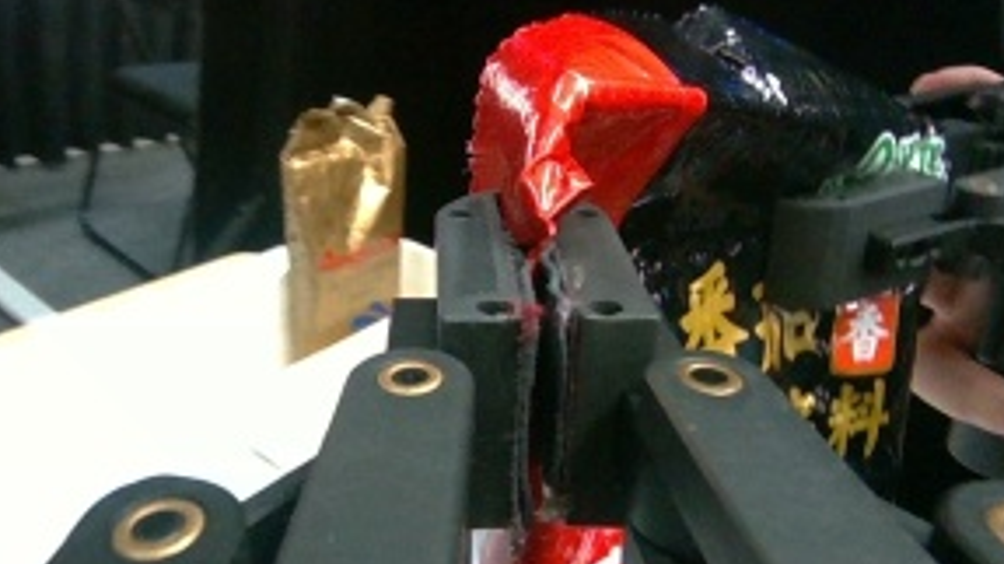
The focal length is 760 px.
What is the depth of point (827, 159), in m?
0.149
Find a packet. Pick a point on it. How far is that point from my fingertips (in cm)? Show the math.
Where the fingertips would meet: pixel (509, 286), depth ~ 11.4 cm
Packet: pixel (344, 145), depth ~ 40.6 cm
Forward = object depth - fingertip depth = 40.6 - 11.4 = 29.2 cm
Right of the fingertips ~ -6.3 cm
Down from the fingertips ~ -5.6 cm
Straight-line distance = sqrt(forward**2 + right**2 + down**2) = sqrt(29.2**2 + (-6.3)**2 + (-5.6)**2) = 30.4 cm
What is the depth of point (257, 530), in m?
0.061
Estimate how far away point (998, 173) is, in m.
0.164
